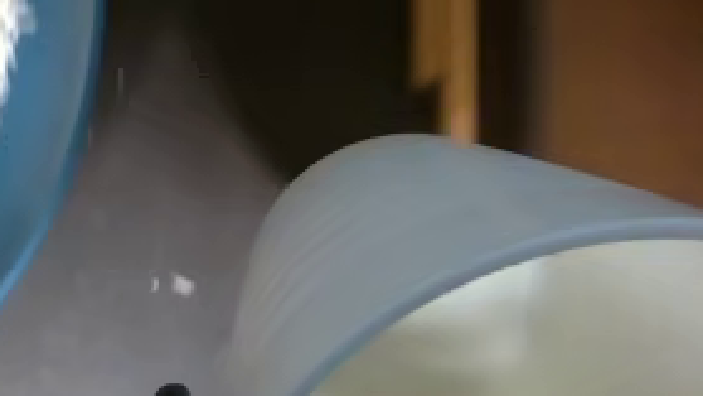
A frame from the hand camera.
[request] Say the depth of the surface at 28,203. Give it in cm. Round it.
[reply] approx. 16 centimetres
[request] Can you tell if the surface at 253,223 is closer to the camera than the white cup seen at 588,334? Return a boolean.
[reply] false
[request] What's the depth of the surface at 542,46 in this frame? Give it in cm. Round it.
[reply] approx. 22 centimetres
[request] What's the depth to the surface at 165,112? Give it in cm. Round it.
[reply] approx. 20 centimetres
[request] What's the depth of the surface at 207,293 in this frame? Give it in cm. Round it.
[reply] approx. 21 centimetres
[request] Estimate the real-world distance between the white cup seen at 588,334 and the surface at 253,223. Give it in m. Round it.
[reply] approx. 0.09 metres
